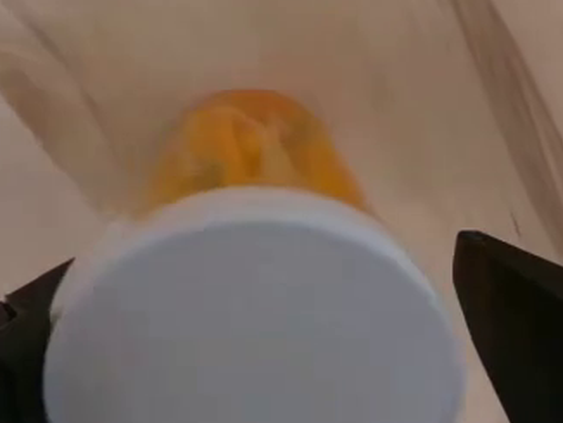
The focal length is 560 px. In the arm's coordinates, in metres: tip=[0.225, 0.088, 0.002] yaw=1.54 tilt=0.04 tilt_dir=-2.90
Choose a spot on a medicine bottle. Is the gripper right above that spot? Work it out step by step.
Medicine bottle: pixel (251, 299)
Spot straight below the gripper: (308, 252)
Error right in the image ≈ -0.010 m
Error up in the image ≈ 0.018 m, ignoring height (the point only appears below the landing spot because of the viewpoint)
Image right, in the arm's axes = (cos(yaw), sin(yaw)) = (cos(1.54), sin(1.54)) = (0.031, 1.000)
Image up, in the arm's axes = (-sin(yaw), cos(yaw)) = (-1.000, 0.031)
Move = error right · image right + error up · image up = -0.010 · (0.031, 1.000) + 0.018 · (-1.000, 0.031) = (-0.018, -0.009) m
Target = tip + move = (0.225, 0.088) + (-0.018, -0.009) = (0.207, 0.079) m
Length of the move = √((-0.018)² + (-0.009)²) = 0.02012 m
Lined up (within 0.02 m)? 0.02012 ≥ 0.02, so no
